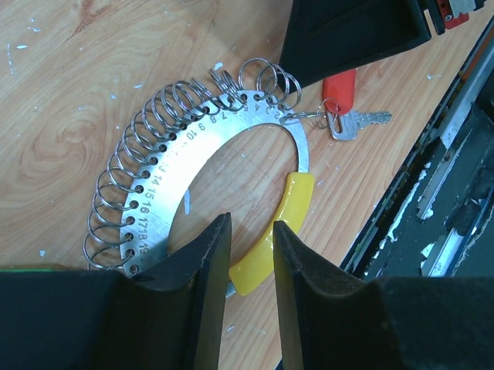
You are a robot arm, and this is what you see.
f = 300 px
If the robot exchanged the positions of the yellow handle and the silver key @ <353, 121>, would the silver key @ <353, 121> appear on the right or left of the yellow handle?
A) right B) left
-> B)
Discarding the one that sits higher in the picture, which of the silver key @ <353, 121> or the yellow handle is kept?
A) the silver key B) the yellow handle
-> B)
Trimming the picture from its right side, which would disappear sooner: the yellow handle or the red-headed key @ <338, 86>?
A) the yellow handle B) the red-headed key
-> B)
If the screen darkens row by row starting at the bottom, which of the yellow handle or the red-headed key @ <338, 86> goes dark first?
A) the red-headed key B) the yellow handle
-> B)
